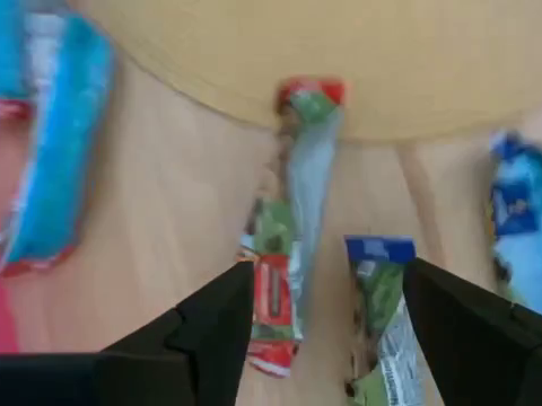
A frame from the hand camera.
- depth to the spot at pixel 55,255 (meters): 0.172
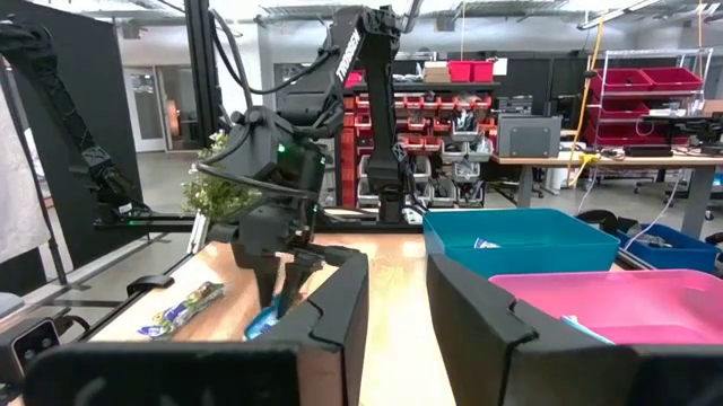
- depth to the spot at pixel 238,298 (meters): 0.521
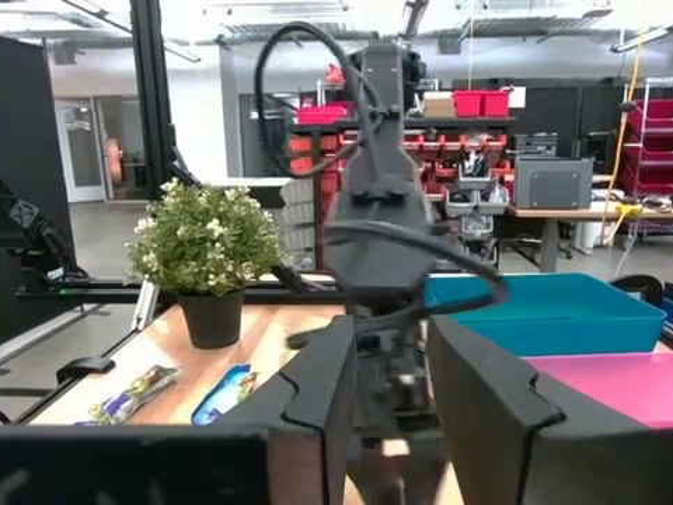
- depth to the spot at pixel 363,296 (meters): 0.258
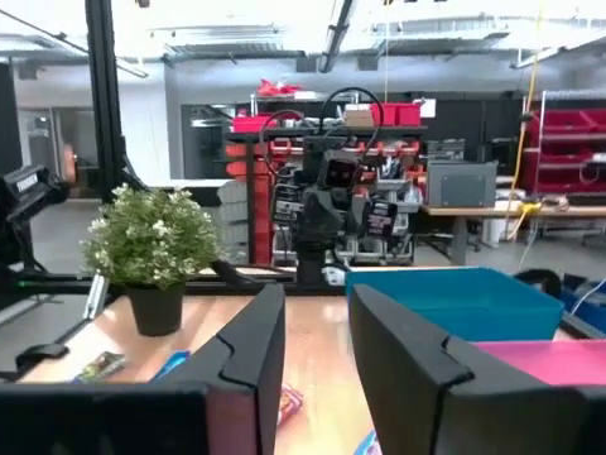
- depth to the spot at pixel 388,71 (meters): 4.951
